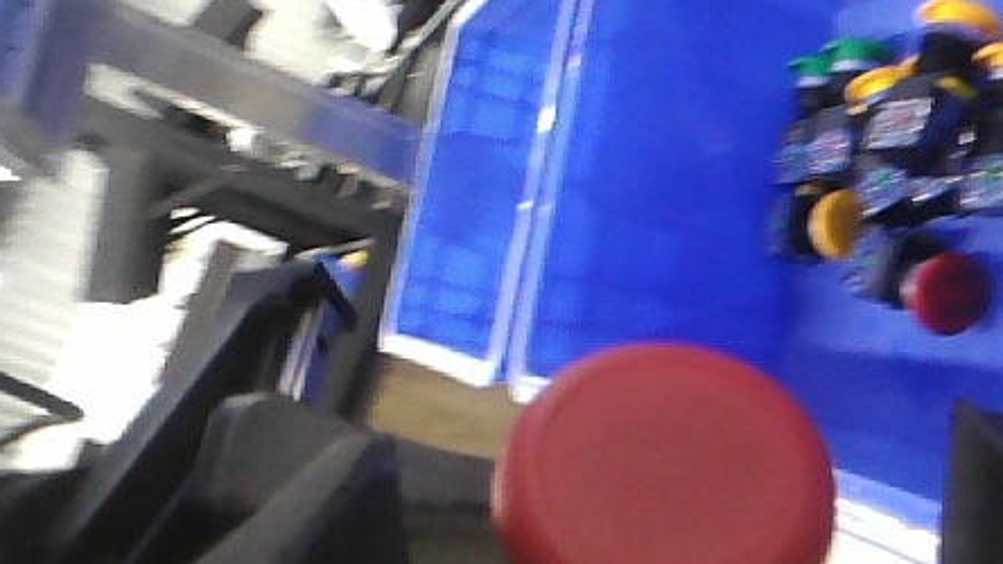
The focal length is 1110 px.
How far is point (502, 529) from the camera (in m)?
0.116
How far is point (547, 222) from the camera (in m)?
0.612
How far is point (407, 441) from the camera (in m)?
0.170
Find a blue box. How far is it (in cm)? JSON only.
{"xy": [482, 159], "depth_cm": 107.8}
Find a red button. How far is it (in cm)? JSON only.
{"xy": [663, 481], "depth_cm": 11.9}
